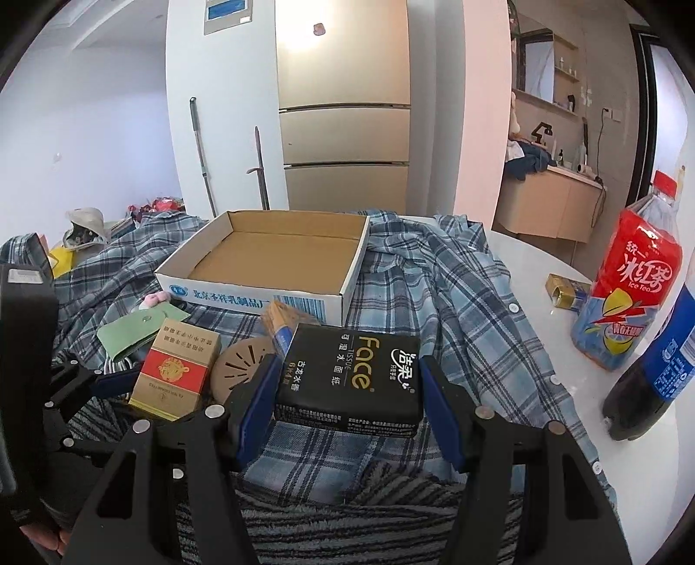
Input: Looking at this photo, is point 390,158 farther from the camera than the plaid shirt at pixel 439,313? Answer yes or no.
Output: Yes
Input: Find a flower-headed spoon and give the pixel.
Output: No flower-headed spoon visible
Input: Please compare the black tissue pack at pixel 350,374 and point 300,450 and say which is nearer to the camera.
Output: The black tissue pack at pixel 350,374
